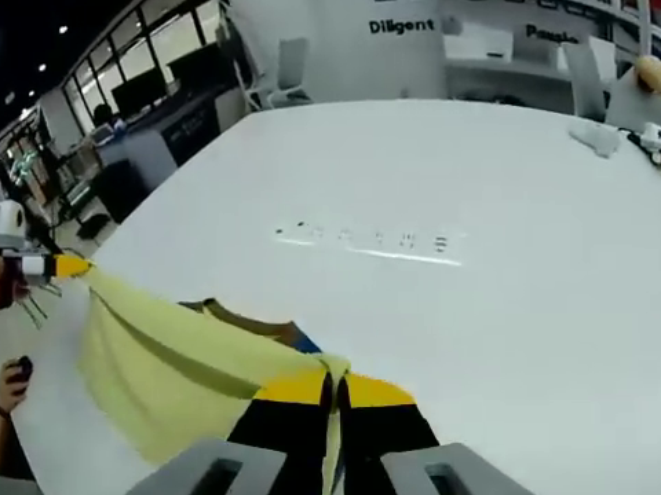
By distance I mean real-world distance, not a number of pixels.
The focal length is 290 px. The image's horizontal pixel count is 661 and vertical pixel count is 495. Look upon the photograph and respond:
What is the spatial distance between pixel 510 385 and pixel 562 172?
0.414 metres

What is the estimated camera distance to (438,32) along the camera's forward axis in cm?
168.6

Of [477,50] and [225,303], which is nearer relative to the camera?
[225,303]

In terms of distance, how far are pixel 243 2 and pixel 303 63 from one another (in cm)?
92.0

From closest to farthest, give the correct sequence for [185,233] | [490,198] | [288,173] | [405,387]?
1. [405,387]
2. [490,198]
3. [185,233]
4. [288,173]

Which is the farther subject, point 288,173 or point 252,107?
point 252,107

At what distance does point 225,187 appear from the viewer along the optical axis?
0.573 meters

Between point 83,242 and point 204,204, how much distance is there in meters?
3.048

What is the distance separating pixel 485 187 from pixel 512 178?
6.6 cm

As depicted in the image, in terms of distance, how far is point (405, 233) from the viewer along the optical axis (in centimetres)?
37.2

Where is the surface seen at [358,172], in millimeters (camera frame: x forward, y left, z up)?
(501, -50, 132)

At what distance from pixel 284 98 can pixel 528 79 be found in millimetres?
1872

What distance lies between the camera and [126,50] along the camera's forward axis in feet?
9.489

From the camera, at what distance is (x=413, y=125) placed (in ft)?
2.004

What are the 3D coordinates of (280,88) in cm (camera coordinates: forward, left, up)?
(202.2, 39.0, 125.1)

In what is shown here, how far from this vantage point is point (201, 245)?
0.446 meters

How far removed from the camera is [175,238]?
18.90 inches

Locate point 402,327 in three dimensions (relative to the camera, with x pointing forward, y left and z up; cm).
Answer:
(27.8, -7.2, -8.1)

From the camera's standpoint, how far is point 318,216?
0.433 metres

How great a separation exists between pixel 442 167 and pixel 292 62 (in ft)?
6.012

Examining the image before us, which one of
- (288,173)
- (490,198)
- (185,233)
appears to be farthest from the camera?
(288,173)

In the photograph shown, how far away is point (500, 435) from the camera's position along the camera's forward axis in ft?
0.579

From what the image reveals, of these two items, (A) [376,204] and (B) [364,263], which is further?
(A) [376,204]
